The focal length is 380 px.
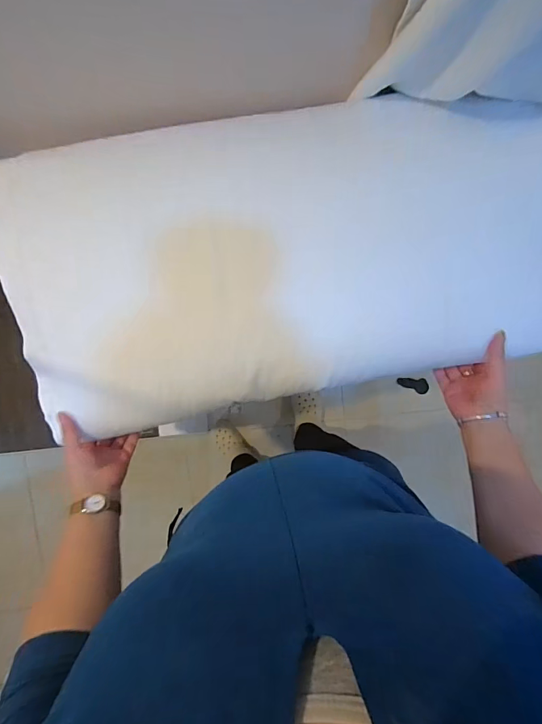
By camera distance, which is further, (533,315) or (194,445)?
(194,445)

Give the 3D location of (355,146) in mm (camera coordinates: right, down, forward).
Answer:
(119, -301, 571)

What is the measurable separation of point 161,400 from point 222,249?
0.22 meters

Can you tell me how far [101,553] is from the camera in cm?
45.6

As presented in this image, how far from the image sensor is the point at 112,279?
1.711ft

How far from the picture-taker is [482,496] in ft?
1.51

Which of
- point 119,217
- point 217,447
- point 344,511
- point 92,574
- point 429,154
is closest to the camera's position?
point 344,511

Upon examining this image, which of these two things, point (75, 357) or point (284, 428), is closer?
point (75, 357)

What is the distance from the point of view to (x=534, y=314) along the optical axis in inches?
22.98

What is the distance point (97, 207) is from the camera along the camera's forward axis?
0.51m

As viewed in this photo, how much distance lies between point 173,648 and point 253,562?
0.06m

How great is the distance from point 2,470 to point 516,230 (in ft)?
6.45

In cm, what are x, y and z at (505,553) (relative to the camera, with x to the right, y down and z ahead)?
(26.9, 22.1, 42.3)

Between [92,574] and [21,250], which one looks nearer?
[92,574]

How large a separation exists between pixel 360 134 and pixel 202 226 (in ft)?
0.86

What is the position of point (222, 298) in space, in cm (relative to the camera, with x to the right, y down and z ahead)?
(-6.4, -8.1, 50.8)

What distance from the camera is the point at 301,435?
52.16 inches

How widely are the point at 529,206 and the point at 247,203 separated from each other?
0.40 meters

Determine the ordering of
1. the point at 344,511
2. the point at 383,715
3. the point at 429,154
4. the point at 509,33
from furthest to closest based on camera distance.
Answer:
the point at 429,154 > the point at 509,33 > the point at 344,511 > the point at 383,715

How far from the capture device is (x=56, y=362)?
540 millimetres

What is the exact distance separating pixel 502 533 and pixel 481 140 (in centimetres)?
52.0

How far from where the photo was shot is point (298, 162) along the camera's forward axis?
55.7 centimetres

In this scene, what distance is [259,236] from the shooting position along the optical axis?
0.52 m
